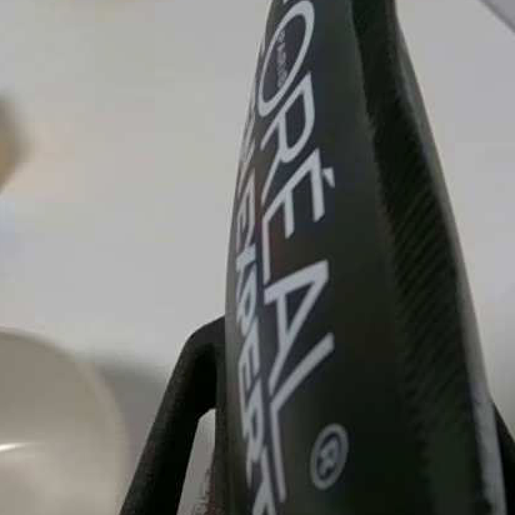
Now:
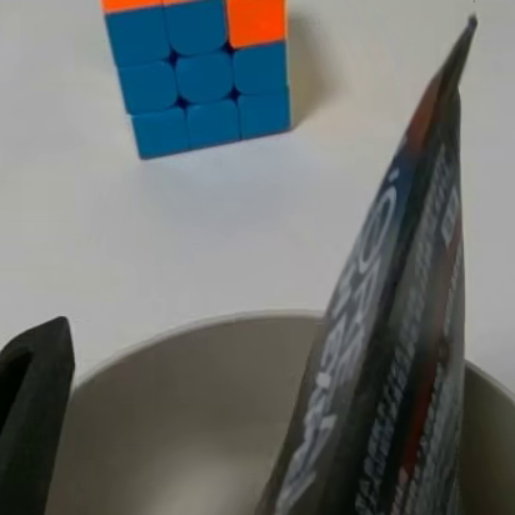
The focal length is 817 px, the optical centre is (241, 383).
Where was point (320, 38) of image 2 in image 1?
[13, 112]
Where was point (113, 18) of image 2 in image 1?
out of view
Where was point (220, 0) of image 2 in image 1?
out of view
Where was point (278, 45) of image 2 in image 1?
out of view
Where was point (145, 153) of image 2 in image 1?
out of view
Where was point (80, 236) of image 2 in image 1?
out of view
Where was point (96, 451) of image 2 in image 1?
out of view
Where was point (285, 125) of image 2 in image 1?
out of view
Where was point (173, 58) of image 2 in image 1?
out of view
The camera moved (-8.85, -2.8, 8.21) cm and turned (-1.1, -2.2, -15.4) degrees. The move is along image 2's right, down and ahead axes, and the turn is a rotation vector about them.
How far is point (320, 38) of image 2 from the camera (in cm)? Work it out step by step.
Match in image 1: (13, 112)
Lens distortion: small
Without the rotation = (13, 112) rotated by (1.1, 2.2, 15.4) degrees = (126, 50)
Parallax in x = 126 - 320 = -194 px
Pixels from centre = 126 - 241 = -115 px
Depth = (focal length * move right - pixels from centre * move ahead) / parallax = (817 * (-8.85) - (-115) * 8.21) / (-194) = (-7230.45 - (-944.15)) / (-194) = -6286.3 / (-194) = 32.4 cm
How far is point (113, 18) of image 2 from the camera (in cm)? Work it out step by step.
Match in image 1: out of view, so can't triangulate
Estimated depth: about 24.8 cm
